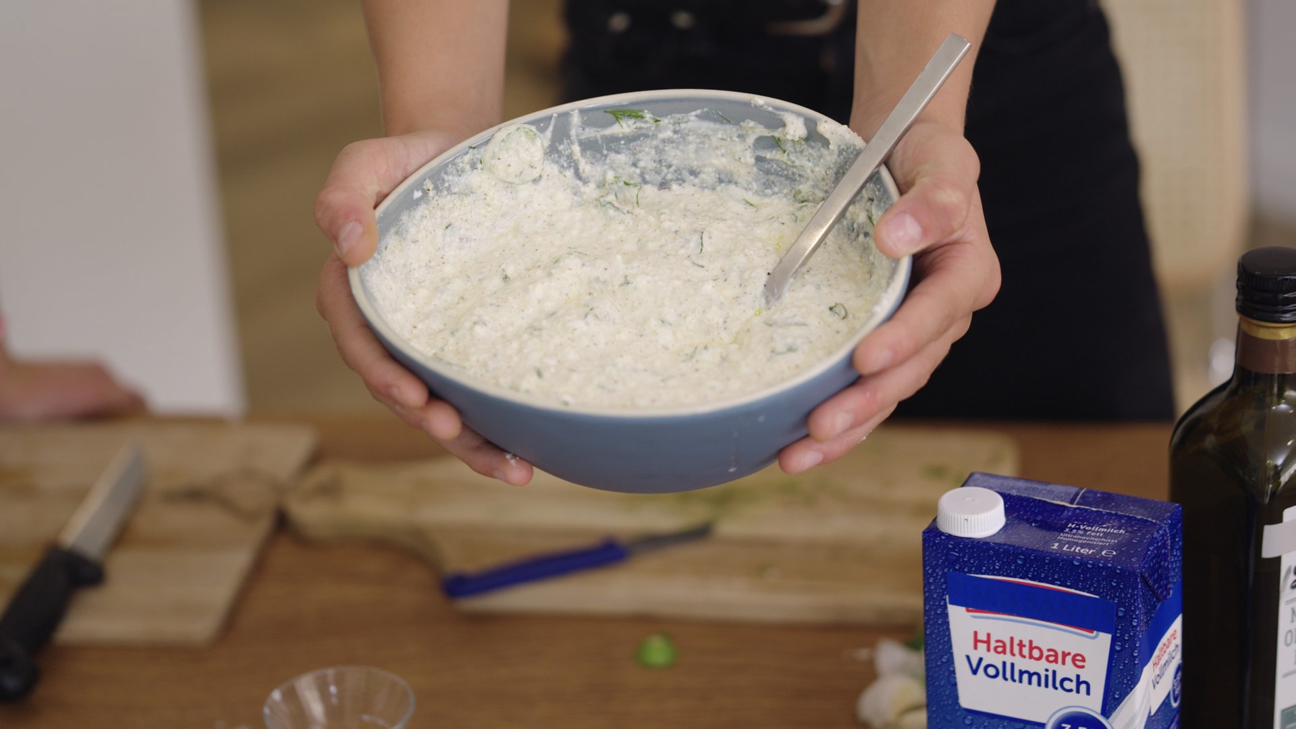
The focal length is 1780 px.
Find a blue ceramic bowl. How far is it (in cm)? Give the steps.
Pixel: (638, 432)
Opposite edges: (401, 362), (898, 304)
Apparent size = √((898 - 401)² + (362 - 304)²) = 500 px
Actual size ≈ 20.4 cm
Distance from the camera = focal length × actual size / apparent size = 1780 × 20.4 / 500 = 72.6 cm
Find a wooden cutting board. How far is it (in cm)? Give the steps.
Pixel: (714, 576)
Opposite edges: (294, 530), (1015, 472)
Apparent size = √((1015 - 294)² + (530 - 472)²) = 723 px
Actual size ≈ 44.5 cm
Distance from the camera = focal length × actual size / apparent size = 1780 × 44.5 / 723 = 109.6 cm
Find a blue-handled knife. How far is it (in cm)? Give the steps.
Pixel: (563, 562)
Opposite edges: (443, 588), (711, 530)
Apparent size = √((711 - 443)² + (588 - 530)²) = 274 px
Actual size ≈ 16.2 cm
Distance from the camera = focal length × actual size / apparent size = 1780 × 16.2 / 274 = 105.2 cm
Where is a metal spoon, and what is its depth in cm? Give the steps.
Pixel: (866, 164)
Opposite edges: (765, 306), (962, 39)
Apparent size = √((962 - 765)² + (306 - 39)²) = 332 px
Actual size ≈ 14.6 cm
Distance from the camera = focal length × actual size / apparent size = 1780 × 14.6 / 332 = 78.3 cm
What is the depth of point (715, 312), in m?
0.803
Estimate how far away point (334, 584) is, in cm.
108.9
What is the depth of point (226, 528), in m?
1.138
